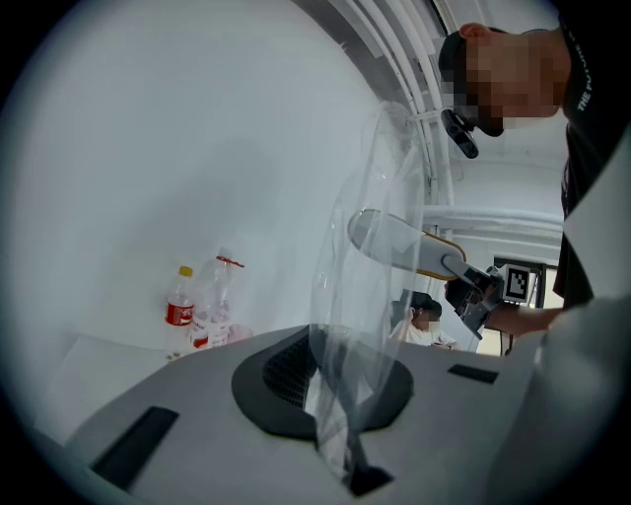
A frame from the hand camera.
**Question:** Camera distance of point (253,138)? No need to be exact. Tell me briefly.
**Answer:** 35 centimeters from the camera.

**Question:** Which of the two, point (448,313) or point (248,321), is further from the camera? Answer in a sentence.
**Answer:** The more distant is point (448,313).

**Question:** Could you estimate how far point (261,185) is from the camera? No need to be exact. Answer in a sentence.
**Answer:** I'd say 39 centimeters.

